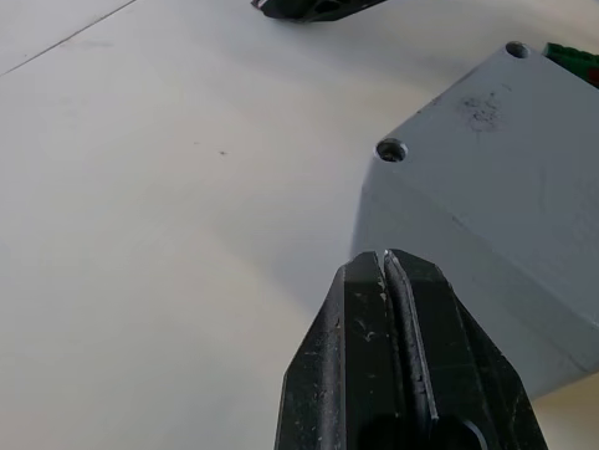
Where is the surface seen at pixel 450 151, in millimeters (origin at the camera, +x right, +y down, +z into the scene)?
(39, -19, 125)

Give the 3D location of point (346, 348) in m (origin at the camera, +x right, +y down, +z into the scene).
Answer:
(0.006, 0.016, 0.063)

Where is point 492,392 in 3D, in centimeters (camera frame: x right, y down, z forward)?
(2.5, 2.1, 6.1)

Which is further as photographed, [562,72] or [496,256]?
[562,72]

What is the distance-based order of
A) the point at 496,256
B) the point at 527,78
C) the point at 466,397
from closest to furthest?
1. the point at 466,397
2. the point at 496,256
3. the point at 527,78

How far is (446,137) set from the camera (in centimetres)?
12.8

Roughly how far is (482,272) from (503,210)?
0.016 metres

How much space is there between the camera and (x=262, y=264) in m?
0.169

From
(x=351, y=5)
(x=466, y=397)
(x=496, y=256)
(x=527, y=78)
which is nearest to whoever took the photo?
(x=466, y=397)

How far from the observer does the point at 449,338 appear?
64 mm

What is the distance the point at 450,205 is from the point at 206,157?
0.109 metres

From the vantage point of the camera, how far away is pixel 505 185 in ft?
0.395

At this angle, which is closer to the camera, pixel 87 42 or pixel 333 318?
pixel 333 318

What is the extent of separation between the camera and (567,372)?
114mm

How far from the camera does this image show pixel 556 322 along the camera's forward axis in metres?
0.108

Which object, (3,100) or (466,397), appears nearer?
(466,397)

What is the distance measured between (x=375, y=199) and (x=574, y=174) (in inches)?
2.06

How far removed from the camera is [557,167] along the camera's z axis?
0.407 ft

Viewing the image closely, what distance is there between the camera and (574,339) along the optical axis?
106 millimetres

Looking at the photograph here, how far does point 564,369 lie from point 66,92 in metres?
0.213

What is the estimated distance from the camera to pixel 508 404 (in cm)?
6.0

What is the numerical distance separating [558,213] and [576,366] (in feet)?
0.121
